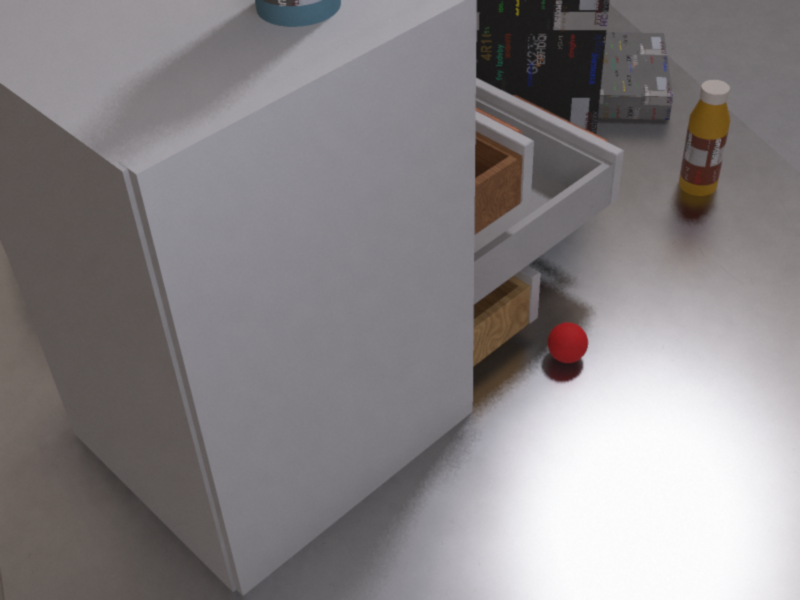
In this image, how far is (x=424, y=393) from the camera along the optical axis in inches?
37.74

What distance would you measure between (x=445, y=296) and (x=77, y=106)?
35.5 cm

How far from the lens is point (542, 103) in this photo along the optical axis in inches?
50.82

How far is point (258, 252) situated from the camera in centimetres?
71.4

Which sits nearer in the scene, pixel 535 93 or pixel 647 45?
pixel 535 93

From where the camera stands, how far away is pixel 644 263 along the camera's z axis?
1185 millimetres

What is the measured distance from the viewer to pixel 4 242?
2.866ft

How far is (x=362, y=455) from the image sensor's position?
934 mm

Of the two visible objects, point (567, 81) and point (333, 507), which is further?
point (567, 81)

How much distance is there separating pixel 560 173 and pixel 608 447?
289 millimetres

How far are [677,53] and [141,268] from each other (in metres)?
2.768

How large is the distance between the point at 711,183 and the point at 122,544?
2.484 feet

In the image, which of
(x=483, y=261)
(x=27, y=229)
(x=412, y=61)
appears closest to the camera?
(x=412, y=61)

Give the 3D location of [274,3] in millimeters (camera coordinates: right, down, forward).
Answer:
(-82, -194, 715)

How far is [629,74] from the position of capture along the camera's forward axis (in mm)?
1400

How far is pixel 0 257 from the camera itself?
1.235 m

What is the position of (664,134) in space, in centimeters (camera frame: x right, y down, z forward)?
(32.9, -20.6, 135.9)

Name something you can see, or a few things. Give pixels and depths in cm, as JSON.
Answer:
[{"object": "bottle", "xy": [706, 140], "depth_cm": 121.5}]
